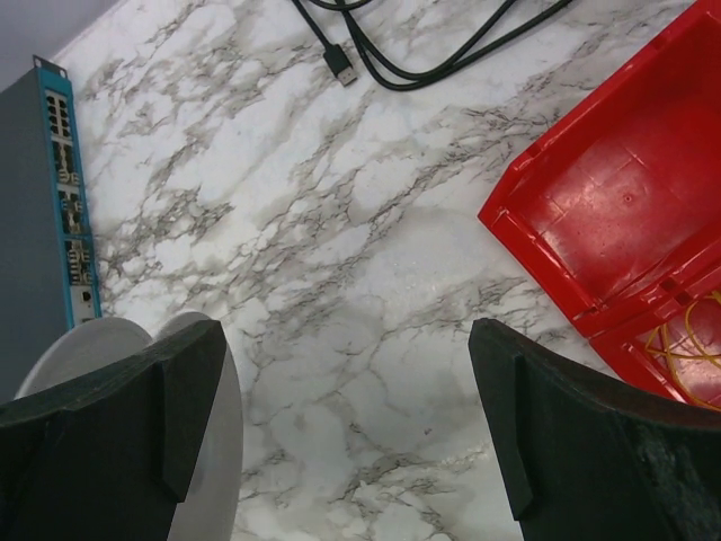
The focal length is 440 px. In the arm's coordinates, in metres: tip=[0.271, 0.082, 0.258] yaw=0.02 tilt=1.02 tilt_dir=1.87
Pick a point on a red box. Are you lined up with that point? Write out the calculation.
Red box: pixel (606, 209)
Spot straight below the gripper: (479, 319)
Offset right in the picture: about 0.100 m
Offset up in the picture: about 0.082 m
Picture right, in the arm's axes = (cos(yaw), sin(yaw)) = (cos(0.02), sin(0.02)) = (1.000, 0.020)
Picture up, in the arm's axes = (-sin(yaw), cos(yaw)) = (-0.020, 1.000)
Move = offset right * picture right + offset up * picture up = 0.100 * (1.000, 0.020) + 0.082 * (-0.020, 1.000) = (0.098, 0.084) m
Goal = tip + move = (0.271, 0.082) + (0.098, 0.084) = (0.369, 0.166) m
Length of the move = sqrt(0.098^2 + 0.084^2) = 0.129 m
Lined up (within 0.02 m)? 0.129 >= 0.02, so no
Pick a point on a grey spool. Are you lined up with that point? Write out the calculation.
Grey spool: pixel (204, 517)
Spot straight below the gripper: (479, 319)
Offset right in the picture: about -0.168 m
Offset up in the picture: about -0.135 m
Picture right, in the arm's axes = (cos(yaw), sin(yaw)) = (cos(0.02), sin(0.02)) = (1.000, 0.020)
Picture up, in the arm's axes = (-sin(yaw), cos(yaw)) = (-0.020, 1.000)
Move = offset right * picture right + offset up * picture up = -0.168 * (1.000, 0.020) + (-0.135) * (-0.020, 1.000) = (-0.165, -0.138) m
Goal = tip + move = (0.271, 0.082) + (-0.165, -0.138) = (0.106, -0.056) m
Length of the move = sqrt((-0.165)^2 + (-0.138)^2) = 0.215 m
Lined up (within 0.02 m)? 0.215 >= 0.02, so no
